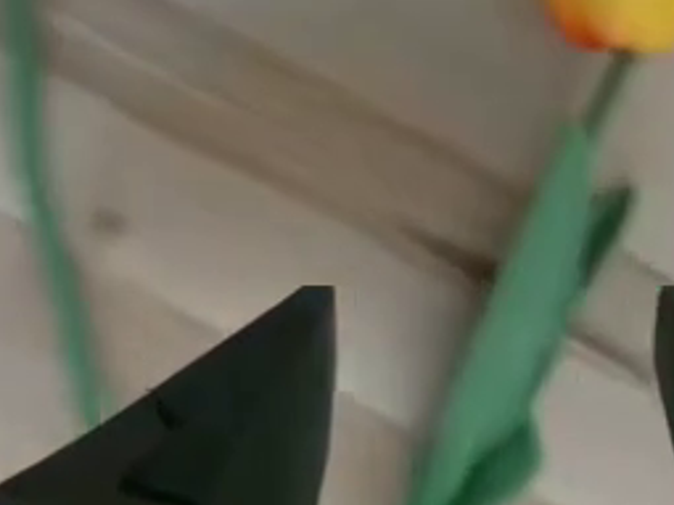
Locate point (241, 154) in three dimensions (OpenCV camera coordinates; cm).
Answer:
(-1.8, -2.0, 17.2)

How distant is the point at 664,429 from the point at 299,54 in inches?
4.35

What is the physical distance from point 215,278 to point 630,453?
0.097 m

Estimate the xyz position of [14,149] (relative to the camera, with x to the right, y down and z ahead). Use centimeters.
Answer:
(-6.3, -2.1, 17.8)

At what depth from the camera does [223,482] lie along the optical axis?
0.068 meters

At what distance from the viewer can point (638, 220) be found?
0.168 m

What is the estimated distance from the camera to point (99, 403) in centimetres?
19.4

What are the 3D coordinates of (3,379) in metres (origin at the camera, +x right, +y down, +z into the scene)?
(-0.070, 0.027, 0.195)

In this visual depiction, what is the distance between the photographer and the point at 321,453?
0.327 feet

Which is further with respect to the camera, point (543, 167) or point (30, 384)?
point (30, 384)

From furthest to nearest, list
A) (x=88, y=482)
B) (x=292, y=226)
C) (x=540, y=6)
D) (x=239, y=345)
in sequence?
(x=292, y=226) → (x=540, y=6) → (x=239, y=345) → (x=88, y=482)

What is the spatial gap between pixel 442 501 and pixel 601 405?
0.040 metres

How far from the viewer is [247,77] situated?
0.549 ft

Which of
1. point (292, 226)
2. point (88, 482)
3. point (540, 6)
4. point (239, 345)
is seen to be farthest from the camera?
point (292, 226)

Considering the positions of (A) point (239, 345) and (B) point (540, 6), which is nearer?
(A) point (239, 345)

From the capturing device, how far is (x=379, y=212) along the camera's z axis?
173 mm

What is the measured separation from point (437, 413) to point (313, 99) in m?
0.072

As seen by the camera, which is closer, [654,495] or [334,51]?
[334,51]

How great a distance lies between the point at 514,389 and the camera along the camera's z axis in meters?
0.178

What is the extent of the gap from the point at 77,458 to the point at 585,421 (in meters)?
0.138

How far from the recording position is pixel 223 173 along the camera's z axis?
0.174 meters

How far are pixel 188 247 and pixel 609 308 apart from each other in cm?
8.7

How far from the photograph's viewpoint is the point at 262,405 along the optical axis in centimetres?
7.7
